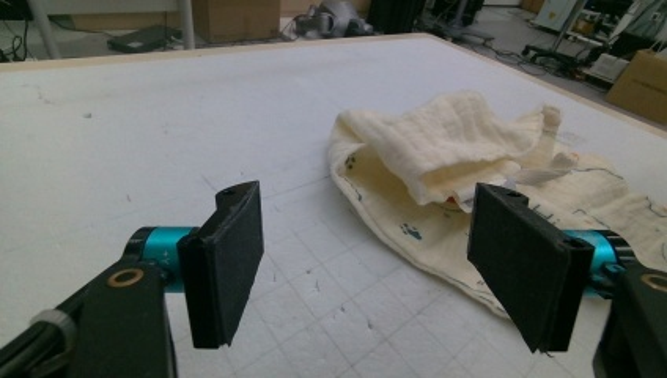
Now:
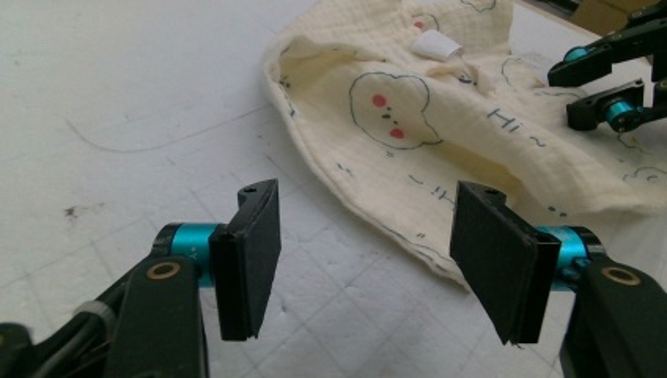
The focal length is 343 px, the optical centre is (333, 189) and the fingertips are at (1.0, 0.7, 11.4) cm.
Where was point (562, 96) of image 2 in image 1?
[593, 172]
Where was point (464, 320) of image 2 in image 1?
[518, 351]
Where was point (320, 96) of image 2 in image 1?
[380, 170]
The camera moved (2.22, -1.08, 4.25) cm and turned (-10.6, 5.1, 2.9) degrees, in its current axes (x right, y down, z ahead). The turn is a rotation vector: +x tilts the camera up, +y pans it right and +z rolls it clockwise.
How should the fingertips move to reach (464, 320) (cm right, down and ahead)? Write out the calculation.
In image 1: (518, 351)
Lens distortion: small
With the camera's turn undone = (518, 351) rotated by (10.6, -5.1, -2.9) degrees = (476, 266)
Disparity in y = 266 - 320 = -54 px
Pixels from centre = 266 - 189 = 77 px
Depth = (focal length * move down - pixels from centre * move ahead) / disparity = (343 * (-1.08) - 77 * 4.25) / (-54) = (-370.44 - 327.25) / (-54) = -697.69 / (-54) = 12.9 cm
Right of the camera = (x - centre x) * depth / focal length = (464 - 333) * 12.9 / 343 = 4.9 cm
Down from the camera = (y - centre y) * depth / focal length = (320 - 189) * 12.9 / 343 = 4.9 cm
Offset = (right, down, depth) - fingertips = (4.9, 4.9, 12.9) - (1.0, 0.7, 11.4) = (3.9, 4.2, 1.5) cm
Between the fingers? no
